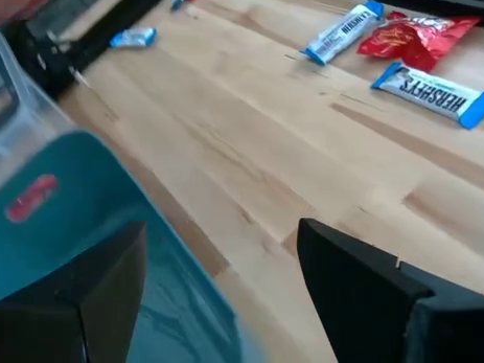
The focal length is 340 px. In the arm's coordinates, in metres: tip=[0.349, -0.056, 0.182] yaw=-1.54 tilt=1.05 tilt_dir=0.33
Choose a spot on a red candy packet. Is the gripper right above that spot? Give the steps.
Red candy packet: at (416, 40)
Where the gripper would land: (328, 334)
Offset right in the picture ≈ 0.135 m
Offset up in the picture ≈ 0.237 m
Picture right, in the arm's axes = (cos(yaw), sin(yaw)) = (cos(-1.54), sin(-1.54)) = (0.031, -1.000)
Picture up, in the arm's axes = (-sin(yaw), cos(yaw)) = (1.000, 0.031)
Move = offset right × picture right + offset up × picture up = 0.135 × (0.031, -1.000) + 0.237 × (1.000, 0.031) = (0.241, -0.128) m
Goal = tip + move = (0.349, -0.056) + (0.241, -0.128) = (0.590, -0.184) m
Distance to move = √(0.241² + (-0.128)²) = 0.273 m
Lined up (within 0.02 m)? 0.273 ≥ 0.02, so no
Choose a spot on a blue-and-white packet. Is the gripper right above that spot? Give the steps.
Blue-and-white packet: at (347, 29)
Where the gripper would land: (328, 334)
Offset right in the picture ≈ 0.087 m
Offset up in the picture ≈ 0.286 m
Picture right, in the arm's axes = (cos(yaw), sin(yaw)) = (cos(-1.54), sin(-1.54)) = (0.031, -1.000)
Picture up, in the arm's axes = (-sin(yaw), cos(yaw)) = (1.000, 0.031)
Move = offset right × picture right + offset up × picture up = 0.087 × (0.031, -1.000) + 0.286 × (1.000, 0.031) = (0.289, -0.078) m
Goal = tip + move = (0.349, -0.056) + (0.289, -0.078) = (0.638, -0.134) m
Distance to move = √(0.289² + (-0.078)²) = 0.299 m
Lined up (within 0.02 m)? 0.299 ≥ 0.02, so no
